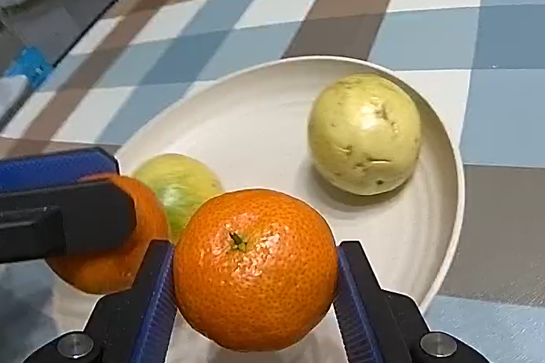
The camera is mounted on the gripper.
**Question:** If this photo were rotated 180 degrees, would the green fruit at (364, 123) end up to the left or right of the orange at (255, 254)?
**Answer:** Left

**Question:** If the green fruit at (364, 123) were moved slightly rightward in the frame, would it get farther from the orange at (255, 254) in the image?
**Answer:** Yes

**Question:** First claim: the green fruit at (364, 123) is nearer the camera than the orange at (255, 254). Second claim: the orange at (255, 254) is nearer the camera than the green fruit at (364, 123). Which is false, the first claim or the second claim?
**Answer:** The first claim

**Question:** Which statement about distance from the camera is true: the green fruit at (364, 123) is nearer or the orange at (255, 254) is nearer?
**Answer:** The orange is nearer

